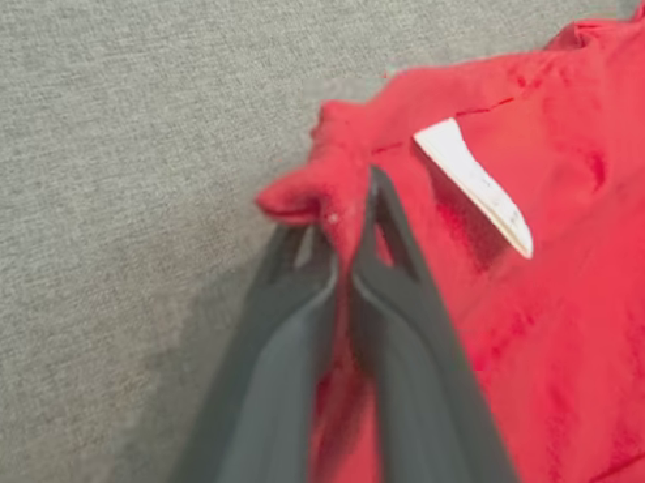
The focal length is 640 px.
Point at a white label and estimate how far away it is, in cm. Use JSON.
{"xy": [443, 144], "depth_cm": 20.1}
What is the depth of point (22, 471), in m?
0.137
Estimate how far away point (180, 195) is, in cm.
17.8
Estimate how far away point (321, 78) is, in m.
0.215
